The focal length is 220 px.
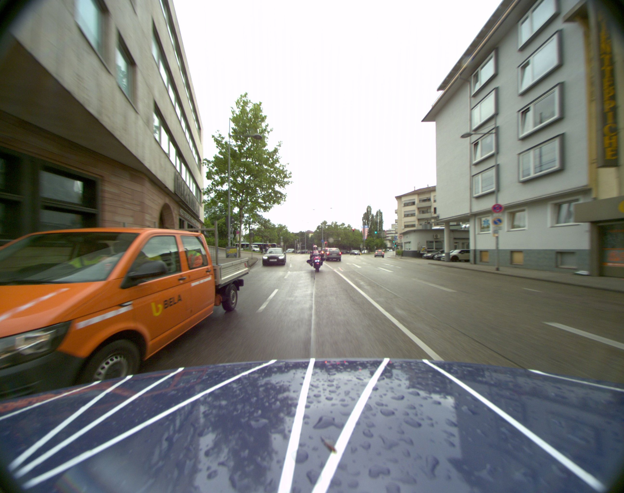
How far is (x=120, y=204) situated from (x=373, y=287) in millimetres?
9696

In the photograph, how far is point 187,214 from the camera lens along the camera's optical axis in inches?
678

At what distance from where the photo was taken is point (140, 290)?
7.96 ft

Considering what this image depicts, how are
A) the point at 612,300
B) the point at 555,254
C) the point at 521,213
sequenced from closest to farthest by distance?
the point at 612,300 → the point at 555,254 → the point at 521,213

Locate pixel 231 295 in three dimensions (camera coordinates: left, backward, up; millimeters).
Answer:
(2061, -5548, -1175)

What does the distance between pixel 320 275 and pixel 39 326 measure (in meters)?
10.7

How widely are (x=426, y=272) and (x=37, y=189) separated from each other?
52.9 feet

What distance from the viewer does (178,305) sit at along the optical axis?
3.28 meters

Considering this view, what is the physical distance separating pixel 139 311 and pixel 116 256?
4.96 ft

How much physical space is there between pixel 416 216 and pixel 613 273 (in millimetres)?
49551

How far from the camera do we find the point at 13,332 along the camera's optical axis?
1.70 metres

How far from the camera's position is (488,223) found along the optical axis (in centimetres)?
1713

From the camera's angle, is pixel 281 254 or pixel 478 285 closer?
pixel 478 285

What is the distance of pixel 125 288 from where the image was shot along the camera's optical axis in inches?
96.1

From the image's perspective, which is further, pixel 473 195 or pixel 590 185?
pixel 473 195

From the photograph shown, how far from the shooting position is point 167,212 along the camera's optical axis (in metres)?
12.4

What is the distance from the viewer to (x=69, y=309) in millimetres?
1979

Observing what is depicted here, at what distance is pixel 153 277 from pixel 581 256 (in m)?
17.4

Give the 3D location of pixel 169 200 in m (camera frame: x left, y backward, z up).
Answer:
(8.11, -12.39, 2.71)

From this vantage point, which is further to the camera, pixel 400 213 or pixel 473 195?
pixel 400 213

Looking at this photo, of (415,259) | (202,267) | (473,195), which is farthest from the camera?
(415,259)

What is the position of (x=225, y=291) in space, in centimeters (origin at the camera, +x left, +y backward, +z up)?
(202, -506, -98)

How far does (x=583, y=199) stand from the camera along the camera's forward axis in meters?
10.8
